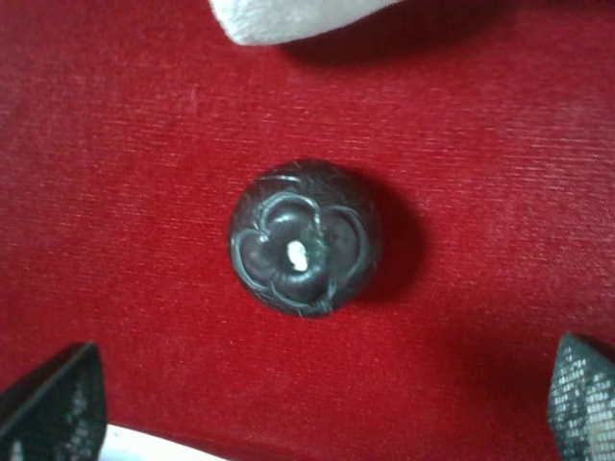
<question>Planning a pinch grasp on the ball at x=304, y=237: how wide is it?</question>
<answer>0.055 m</answer>
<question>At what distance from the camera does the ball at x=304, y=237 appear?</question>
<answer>0.205 m</answer>
